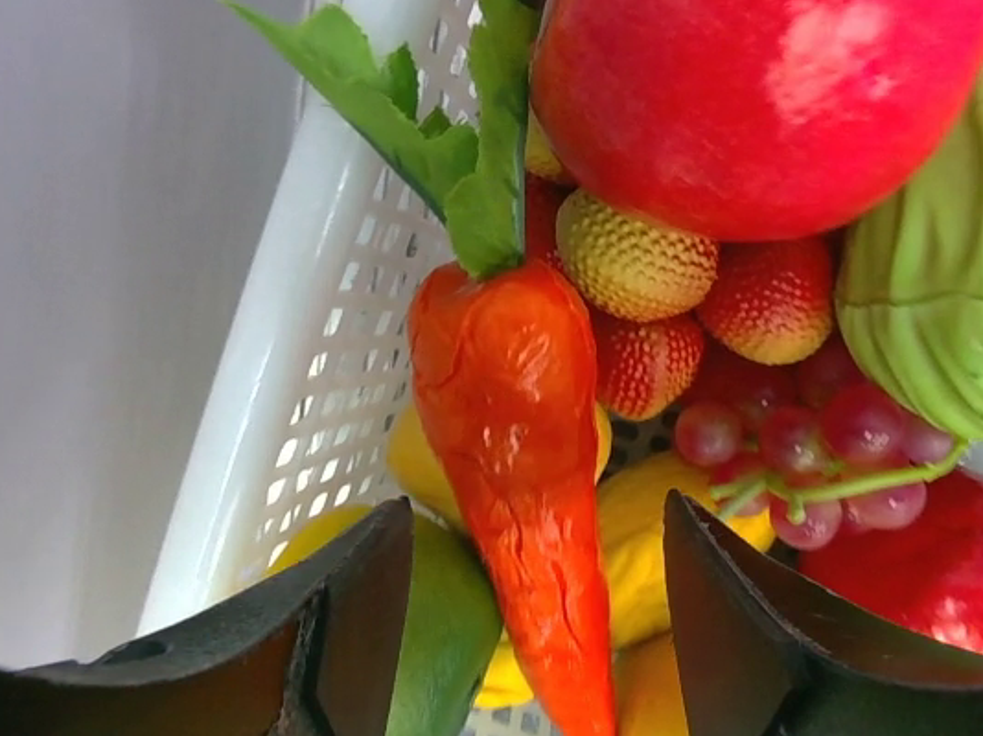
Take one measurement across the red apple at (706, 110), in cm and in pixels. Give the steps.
Physical size ~ 6.7 cm
Edges: (536, 110), (959, 110)
Size in the image = 959 - 536 = 423 px
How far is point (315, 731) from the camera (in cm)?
8.5
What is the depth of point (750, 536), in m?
0.194
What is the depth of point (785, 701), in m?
0.073
